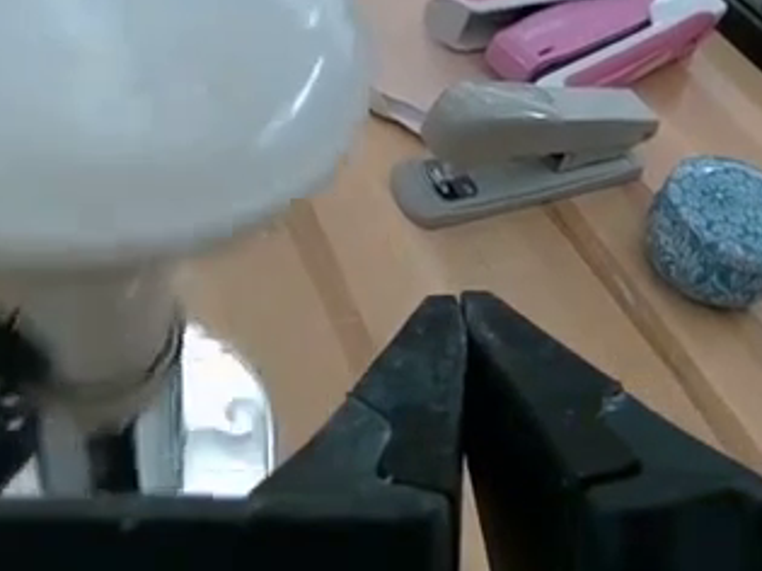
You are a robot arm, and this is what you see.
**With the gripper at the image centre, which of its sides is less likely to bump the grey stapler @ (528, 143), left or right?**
left

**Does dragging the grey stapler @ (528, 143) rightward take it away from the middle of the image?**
yes

